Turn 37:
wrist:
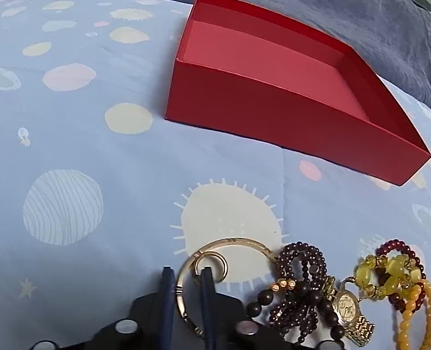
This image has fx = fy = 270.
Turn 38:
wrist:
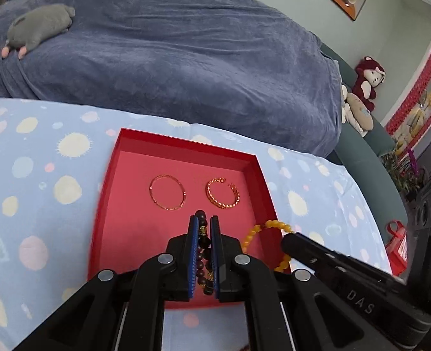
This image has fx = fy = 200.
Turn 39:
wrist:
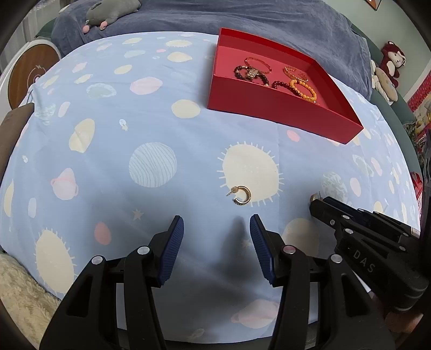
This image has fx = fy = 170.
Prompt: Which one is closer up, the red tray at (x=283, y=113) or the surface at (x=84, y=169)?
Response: the surface at (x=84, y=169)

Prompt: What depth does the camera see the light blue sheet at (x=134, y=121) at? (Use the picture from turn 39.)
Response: 16.1 cm

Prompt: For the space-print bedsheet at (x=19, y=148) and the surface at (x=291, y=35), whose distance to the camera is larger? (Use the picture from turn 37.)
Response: the surface at (x=291, y=35)

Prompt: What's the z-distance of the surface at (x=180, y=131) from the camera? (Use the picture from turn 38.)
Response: 39.1 cm

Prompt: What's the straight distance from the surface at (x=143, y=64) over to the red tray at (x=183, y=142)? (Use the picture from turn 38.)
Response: 56.9 cm

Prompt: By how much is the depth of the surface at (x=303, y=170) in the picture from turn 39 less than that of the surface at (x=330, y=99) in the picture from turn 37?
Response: 12.2 cm

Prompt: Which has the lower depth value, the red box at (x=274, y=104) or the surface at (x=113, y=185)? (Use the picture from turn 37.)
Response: the surface at (x=113, y=185)

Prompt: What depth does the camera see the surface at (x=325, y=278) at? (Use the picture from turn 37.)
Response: 13.3 cm

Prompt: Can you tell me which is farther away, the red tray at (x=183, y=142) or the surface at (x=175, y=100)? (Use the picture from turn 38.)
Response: the surface at (x=175, y=100)

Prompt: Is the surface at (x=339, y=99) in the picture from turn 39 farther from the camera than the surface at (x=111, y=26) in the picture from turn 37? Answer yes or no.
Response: no

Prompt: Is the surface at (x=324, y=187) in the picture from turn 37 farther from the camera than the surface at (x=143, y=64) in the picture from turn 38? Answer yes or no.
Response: no

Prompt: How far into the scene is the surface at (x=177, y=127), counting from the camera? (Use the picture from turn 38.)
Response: 39.3 cm

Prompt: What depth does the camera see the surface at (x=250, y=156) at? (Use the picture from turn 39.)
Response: 16.6 cm

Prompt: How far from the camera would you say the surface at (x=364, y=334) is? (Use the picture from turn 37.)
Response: 12.1 cm

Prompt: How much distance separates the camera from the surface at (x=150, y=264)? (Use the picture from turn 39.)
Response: 6.9 cm

